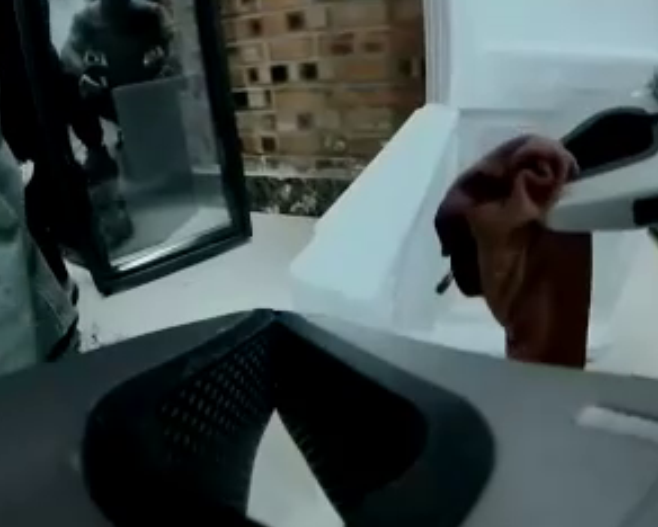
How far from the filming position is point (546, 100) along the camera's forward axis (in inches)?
11.26

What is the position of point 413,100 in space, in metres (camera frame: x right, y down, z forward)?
(0.197, -0.343, 0.683)

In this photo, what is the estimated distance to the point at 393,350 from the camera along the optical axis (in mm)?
91

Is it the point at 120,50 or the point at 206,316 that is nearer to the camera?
the point at 120,50

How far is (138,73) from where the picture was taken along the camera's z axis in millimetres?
502

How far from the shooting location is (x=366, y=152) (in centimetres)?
78.7

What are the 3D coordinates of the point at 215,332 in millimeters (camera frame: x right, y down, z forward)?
(-31, 21, 97)

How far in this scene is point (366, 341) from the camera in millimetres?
97

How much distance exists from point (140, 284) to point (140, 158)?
0.950 ft

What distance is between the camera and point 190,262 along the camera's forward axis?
0.761 meters

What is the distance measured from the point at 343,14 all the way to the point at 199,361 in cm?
74.5

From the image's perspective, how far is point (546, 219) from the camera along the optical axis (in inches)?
6.91

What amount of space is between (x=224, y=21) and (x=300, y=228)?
56.3 centimetres

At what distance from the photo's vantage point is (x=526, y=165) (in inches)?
6.62

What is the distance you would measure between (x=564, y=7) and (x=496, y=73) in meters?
0.107

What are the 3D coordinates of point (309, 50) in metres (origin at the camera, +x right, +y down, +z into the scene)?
(-0.030, -0.469, 0.655)

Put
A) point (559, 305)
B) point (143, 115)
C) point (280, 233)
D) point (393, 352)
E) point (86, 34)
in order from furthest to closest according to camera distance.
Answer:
point (280, 233) → point (143, 115) → point (86, 34) → point (559, 305) → point (393, 352)

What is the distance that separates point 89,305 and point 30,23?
0.585 metres

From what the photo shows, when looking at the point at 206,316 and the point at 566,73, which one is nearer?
the point at 566,73

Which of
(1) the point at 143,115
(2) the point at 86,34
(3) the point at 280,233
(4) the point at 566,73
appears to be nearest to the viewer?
(4) the point at 566,73

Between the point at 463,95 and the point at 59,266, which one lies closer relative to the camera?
the point at 463,95

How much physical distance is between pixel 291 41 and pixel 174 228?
51.5 centimetres

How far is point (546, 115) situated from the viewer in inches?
12.03
